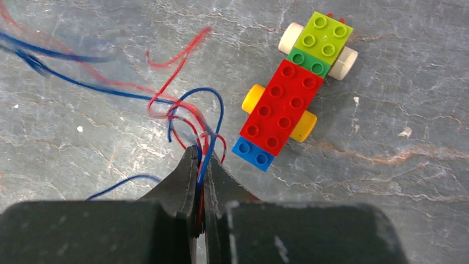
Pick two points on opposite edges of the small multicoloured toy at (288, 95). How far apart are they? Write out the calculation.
Real size ~ 12.7 cm
Opposite edges: (248, 161), (336, 20)
Size in the image = sqrt((336 - 248)**2 + (161 - 20)**2) = 166 px
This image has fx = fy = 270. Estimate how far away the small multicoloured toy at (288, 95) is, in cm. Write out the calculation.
Depth = focal length * real size / size in the image = 270 * 12.7 / 166 = 20.7 cm
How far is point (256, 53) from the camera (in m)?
0.264
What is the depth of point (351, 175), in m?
0.239
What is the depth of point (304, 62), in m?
0.207
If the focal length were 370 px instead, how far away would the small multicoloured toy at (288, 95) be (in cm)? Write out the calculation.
Depth = focal length * real size / size in the image = 370 * 12.7 / 166 = 28.3 cm
